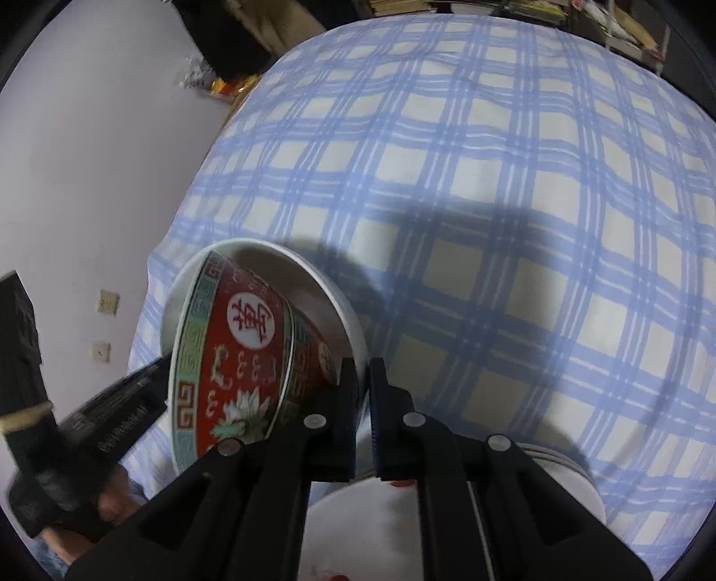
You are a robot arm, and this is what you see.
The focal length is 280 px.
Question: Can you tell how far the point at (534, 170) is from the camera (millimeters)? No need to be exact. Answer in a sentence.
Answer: I'd say 122 millimetres.

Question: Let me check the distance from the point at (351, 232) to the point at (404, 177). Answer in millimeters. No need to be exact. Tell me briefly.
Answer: roughly 48 millimetres

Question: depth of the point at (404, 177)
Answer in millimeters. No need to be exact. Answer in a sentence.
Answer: I'd say 159 millimetres.

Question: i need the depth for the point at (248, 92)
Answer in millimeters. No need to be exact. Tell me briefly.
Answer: Around 348 millimetres.

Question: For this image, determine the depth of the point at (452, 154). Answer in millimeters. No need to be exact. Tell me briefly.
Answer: 149 millimetres, roughly.

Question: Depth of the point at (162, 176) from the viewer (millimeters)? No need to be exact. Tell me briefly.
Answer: Roughly 775 millimetres.

